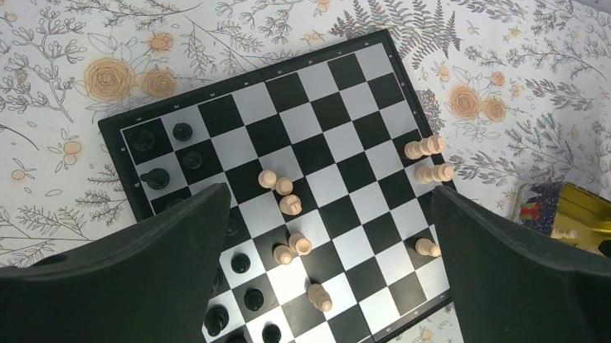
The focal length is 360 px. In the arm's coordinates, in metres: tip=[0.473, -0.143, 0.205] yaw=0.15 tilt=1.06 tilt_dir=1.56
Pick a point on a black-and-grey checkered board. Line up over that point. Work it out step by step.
Black-and-grey checkered board: at (317, 118)
Spot straight below the gripper: (283, 199)
Offset right in the picture ≈ 0.034 m
Offset up in the picture ≈ 0.077 m
Picture right, in the arm's axes = (cos(yaw), sin(yaw)) = (cos(0.15), sin(0.15)) = (0.989, 0.149)
Picture up, in the arm's axes = (-sin(yaw), cos(yaw)) = (-0.149, 0.989)
Move = offset right × picture right + offset up × picture up = 0.034 × (0.989, 0.149) + 0.077 × (-0.149, 0.989) = (0.022, 0.081) m
Target = tip + move = (0.473, -0.143) + (0.022, 0.081) = (0.495, -0.062) m
Length of the move = √(0.022² + 0.081²) = 0.084 m
Already lined up (within 0.02 m)? 0.084 ≥ 0.02, so no
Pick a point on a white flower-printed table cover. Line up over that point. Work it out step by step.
White flower-printed table cover: at (124, 24)
Spot straight below the gripper: (283, 199)
Offset right in the picture ≈ -0.142 m
Offset up in the picture ≈ 0.156 m
Picture right, in the arm's axes = (cos(yaw), sin(yaw)) = (cos(0.15), sin(0.15)) = (0.989, 0.149)
Picture up, in the arm's axes = (-sin(yaw), cos(yaw)) = (-0.149, 0.989)
Move = offset right × picture right + offset up × picture up = -0.142 × (0.989, 0.149) + 0.156 × (-0.149, 0.989) = (-0.164, 0.133) m
Target = tip + move = (0.473, -0.143) + (-0.164, 0.133) = (0.309, -0.010) m
Length of the move = √((-0.164)² + 0.133²) = 0.211 m
Already lined up (within 0.02 m)? 0.211 ≥ 0.02, so no
